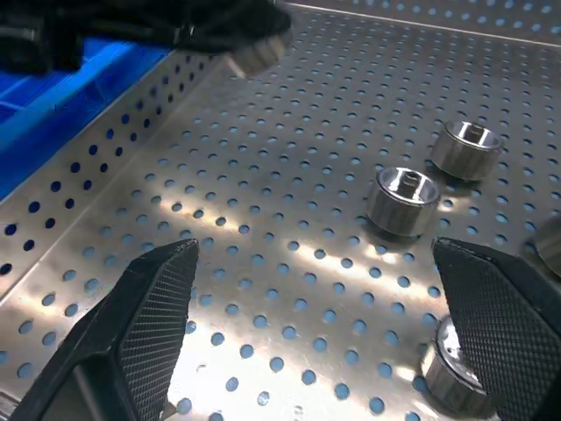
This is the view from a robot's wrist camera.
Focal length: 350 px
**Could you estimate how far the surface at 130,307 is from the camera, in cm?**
about 6.4 centimeters

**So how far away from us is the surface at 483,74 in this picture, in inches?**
about 12.0 inches

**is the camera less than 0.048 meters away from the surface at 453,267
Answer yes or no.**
no

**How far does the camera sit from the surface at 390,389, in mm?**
about 155 millimeters

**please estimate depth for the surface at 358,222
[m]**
about 0.212 meters

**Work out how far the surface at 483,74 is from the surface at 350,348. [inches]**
about 10.8 inches

